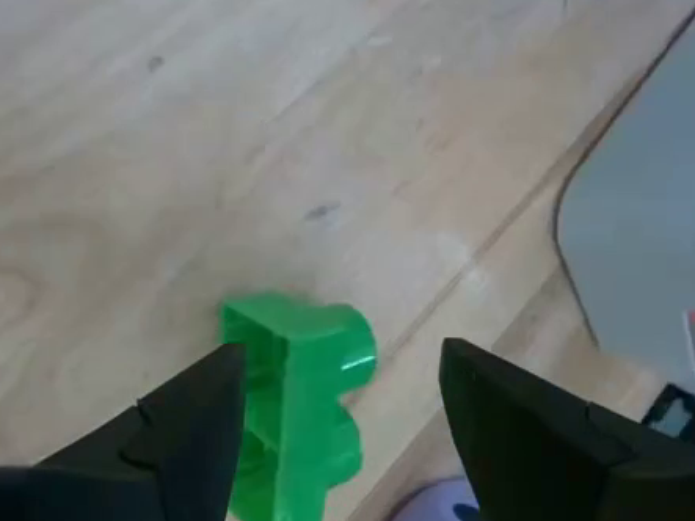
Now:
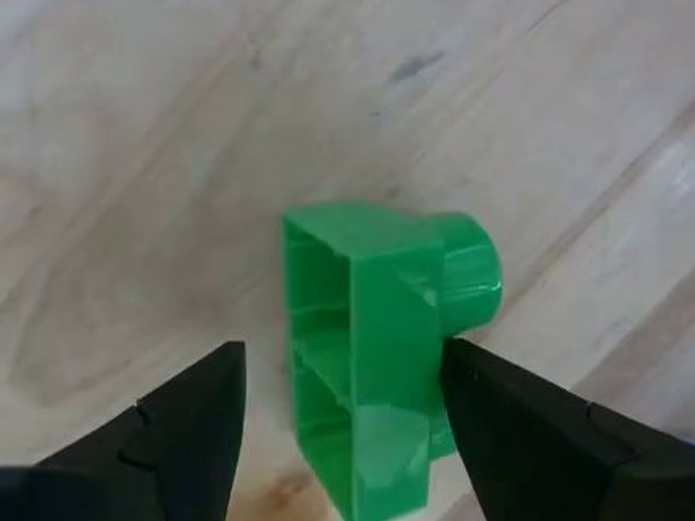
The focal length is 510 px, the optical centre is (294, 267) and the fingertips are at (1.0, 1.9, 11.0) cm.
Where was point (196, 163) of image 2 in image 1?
[167, 269]
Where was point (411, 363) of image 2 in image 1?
[320, 414]
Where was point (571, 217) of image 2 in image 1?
[415, 313]
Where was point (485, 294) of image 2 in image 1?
[368, 366]
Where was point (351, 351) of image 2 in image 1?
[283, 404]
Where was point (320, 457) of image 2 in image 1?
[244, 495]
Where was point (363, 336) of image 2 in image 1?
[293, 396]
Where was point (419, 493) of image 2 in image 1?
[317, 519]
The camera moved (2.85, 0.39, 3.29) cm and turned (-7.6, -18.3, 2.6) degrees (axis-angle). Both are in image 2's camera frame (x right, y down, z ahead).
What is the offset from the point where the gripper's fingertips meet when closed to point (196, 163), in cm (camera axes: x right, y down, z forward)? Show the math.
Match in image 1: (167, 269)
Lens distortion: small
Without the rotation = (167, 269) rotated by (7.6, 18.3, -2.6) degrees = (331, 203)
Shift in x = 331 - 196 = 135 px
Pixels from centre = 331 - 294 = 37 px
Depth = (focal length · move right - pixels from centre · move ahead) / shift = (510 · 2.85 - 37 · 3.29) / 135 = (1453.5 - 121.73) / 135 = 1331.77 / 135 = 9.9 cm
Right of the camera = (x - centre x) · depth / focal length = (196 - 294) · 9.9 / 510 = -1.9 cm
Down from the camera = (y - centre y) · depth / focal length = (163 - 267) · 9.9 / 510 = -2.0 cm
Offset = (right, down, depth) - fingertips = (-1.9, -2.0, 9.9) - (1.0, 1.9, 11.0) = (-2.9, -3.9, -1.1) cm
If I closed now, would that point be between the fingertips? no
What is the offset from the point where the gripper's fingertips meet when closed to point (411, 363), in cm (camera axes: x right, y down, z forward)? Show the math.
Match in image 1: (320, 414)
Lens distortion: small
Without the rotation = (320, 414) rotated by (7.6, 18.3, -2.6) degrees = (494, 345)
Shift in x = 494 - 411 = 83 px
Pixels from centre = 494 - 294 = 200 px
Depth = (focal length · move right - pixels from centre · move ahead) / shift = (510 · 2.85 - 200 · 3.29) / 83 = (1453.5 - 658) / 83 = 795.5 / 83 = 9.6 cm
Right of the camera = (x - centre x) · depth / focal length = (411 - 294) · 9.6 / 510 = 2.2 cm
Down from the camera = (y - centre y) · depth / focal length = (363 - 267) · 9.6 / 510 = 1.8 cm
Offset = (right, down, depth) - fingertips = (2.2, 1.8, 9.6) - (1.0, 1.9, 11.0) = (1.2, -0.1, -1.4) cm
If I closed now, would that point be between the fingertips? yes
